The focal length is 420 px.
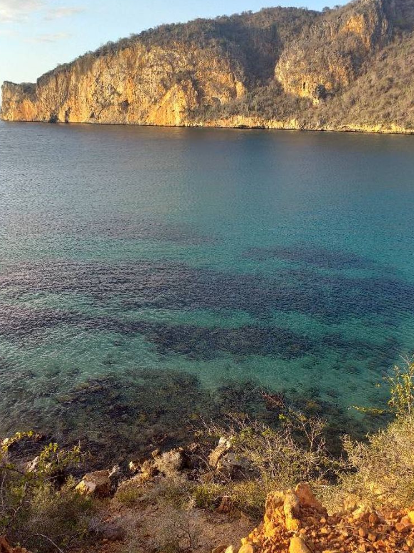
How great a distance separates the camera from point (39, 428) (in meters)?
19.1

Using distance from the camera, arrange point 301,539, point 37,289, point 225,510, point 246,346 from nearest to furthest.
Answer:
point 301,539 < point 225,510 < point 246,346 < point 37,289

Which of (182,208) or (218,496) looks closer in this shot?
(218,496)

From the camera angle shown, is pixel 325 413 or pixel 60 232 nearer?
pixel 325 413

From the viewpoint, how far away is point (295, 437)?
18654 millimetres

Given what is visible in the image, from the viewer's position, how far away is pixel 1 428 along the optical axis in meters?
18.9

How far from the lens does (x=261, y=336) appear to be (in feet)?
85.9

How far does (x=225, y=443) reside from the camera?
1739 centimetres

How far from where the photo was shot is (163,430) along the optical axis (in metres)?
19.0

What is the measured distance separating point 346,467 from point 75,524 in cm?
941

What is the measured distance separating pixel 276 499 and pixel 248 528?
3691mm

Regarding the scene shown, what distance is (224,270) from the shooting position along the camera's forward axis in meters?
35.8

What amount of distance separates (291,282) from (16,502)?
994 inches

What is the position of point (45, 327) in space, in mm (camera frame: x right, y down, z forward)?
(-10163, 3216, 26760)

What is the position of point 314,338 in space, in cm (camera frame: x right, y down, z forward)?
(665, 385, 2596)

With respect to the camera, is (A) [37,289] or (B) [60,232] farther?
(B) [60,232]

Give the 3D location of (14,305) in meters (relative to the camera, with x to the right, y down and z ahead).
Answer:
(-13.17, 2.01, 29.15)

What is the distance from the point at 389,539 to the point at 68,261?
3317 centimetres

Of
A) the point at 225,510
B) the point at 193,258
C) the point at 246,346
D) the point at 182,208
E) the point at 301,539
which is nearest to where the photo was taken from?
the point at 301,539

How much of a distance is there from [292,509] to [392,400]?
903cm

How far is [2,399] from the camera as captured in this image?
20739mm

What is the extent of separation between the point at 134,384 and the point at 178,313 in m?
7.60

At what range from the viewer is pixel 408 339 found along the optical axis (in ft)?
84.5
